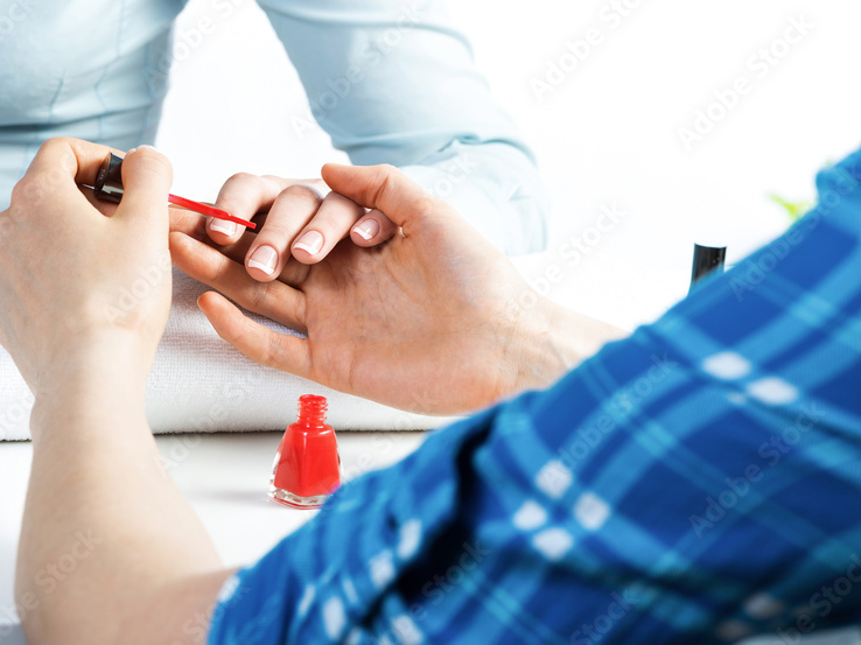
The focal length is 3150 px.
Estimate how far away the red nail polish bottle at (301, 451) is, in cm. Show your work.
Endpoints: (318, 395), (301, 508)
True span ≈ 4.9 cm
Apparent span = √((318 - 301)² + (508 - 395)²) = 114 px
Depth = focal length · true span / apparent span = 3150 · 4.9 / 114 = 135.4 cm
